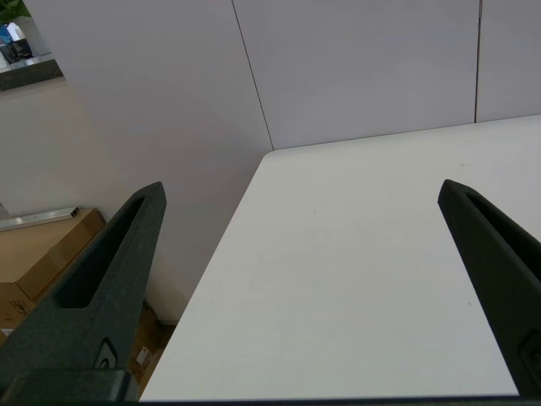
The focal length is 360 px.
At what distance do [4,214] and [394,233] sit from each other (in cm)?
355.5

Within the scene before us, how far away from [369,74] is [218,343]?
1.748 ft

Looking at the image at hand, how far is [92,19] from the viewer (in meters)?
0.71

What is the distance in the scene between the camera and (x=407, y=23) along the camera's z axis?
60.7cm

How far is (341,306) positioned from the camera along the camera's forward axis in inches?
15.39

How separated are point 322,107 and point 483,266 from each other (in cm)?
66.5

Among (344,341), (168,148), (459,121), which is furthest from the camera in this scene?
(168,148)

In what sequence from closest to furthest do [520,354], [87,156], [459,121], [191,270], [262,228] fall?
[520,354]
[262,228]
[459,121]
[87,156]
[191,270]

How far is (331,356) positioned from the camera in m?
0.34

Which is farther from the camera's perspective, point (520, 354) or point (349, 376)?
point (349, 376)

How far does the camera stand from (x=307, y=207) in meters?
0.57

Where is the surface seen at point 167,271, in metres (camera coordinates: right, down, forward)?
(-0.323, 0.215, 1.145)

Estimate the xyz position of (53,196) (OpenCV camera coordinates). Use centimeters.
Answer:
(-67.2, -2.0, 114.1)

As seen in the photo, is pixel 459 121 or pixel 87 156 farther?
pixel 87 156

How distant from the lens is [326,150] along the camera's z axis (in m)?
0.73

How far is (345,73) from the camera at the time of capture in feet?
2.22

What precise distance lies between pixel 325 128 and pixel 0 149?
957 mm

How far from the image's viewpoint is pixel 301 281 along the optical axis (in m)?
0.44

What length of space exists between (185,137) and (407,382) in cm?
68.4

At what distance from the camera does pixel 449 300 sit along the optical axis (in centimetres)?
36.3

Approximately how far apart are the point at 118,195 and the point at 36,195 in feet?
0.99

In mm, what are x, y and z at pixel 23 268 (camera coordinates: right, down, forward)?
(-619, 164, 921)

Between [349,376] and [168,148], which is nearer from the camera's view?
[349,376]
